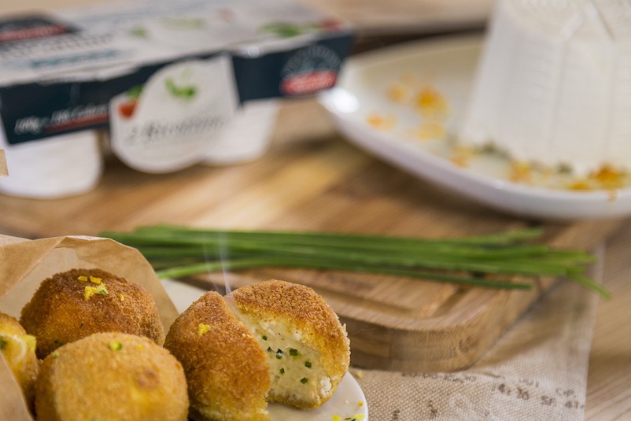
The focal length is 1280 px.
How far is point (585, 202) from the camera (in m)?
0.519
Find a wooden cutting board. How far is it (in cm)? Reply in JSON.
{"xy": [319, 201], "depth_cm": 57.9}
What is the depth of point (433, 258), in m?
0.485
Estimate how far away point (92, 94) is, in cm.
53.5
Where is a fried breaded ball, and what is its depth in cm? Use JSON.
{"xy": [258, 353], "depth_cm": 37.1}
